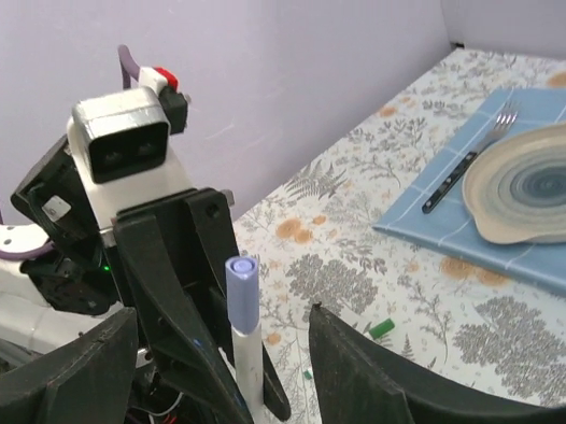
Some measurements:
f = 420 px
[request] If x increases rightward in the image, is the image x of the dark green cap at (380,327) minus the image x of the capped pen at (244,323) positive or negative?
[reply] positive
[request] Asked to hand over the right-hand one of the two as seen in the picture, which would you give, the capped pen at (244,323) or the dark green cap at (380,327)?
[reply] the dark green cap
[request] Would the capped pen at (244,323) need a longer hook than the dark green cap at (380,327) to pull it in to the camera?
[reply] no
